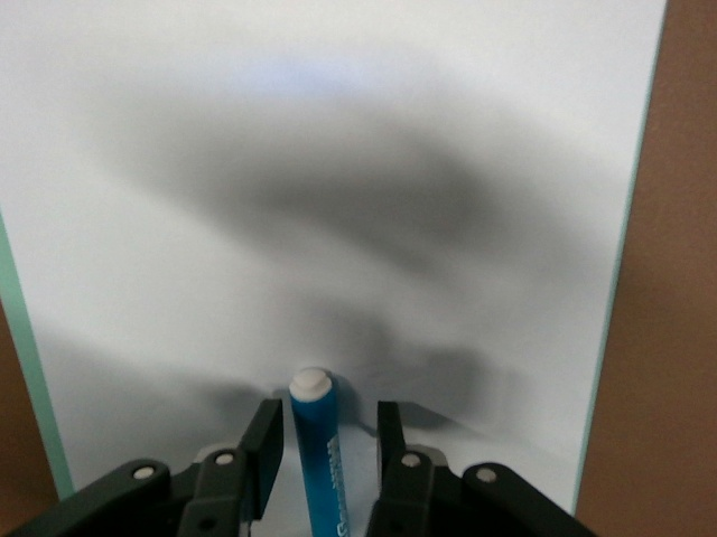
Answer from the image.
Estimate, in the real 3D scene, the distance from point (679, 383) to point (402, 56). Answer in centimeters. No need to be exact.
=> Approximately 15 centimetres.
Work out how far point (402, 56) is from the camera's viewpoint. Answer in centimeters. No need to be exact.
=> Approximately 13 centimetres.
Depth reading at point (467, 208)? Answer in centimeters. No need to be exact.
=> Approximately 14 centimetres.
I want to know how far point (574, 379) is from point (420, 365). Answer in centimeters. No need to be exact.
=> Approximately 6 centimetres.
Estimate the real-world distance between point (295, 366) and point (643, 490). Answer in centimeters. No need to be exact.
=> Approximately 15 centimetres.
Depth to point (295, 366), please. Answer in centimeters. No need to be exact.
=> Approximately 16 centimetres.
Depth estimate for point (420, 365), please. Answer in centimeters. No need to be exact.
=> Approximately 16 centimetres.
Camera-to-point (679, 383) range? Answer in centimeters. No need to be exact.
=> Approximately 15 centimetres.
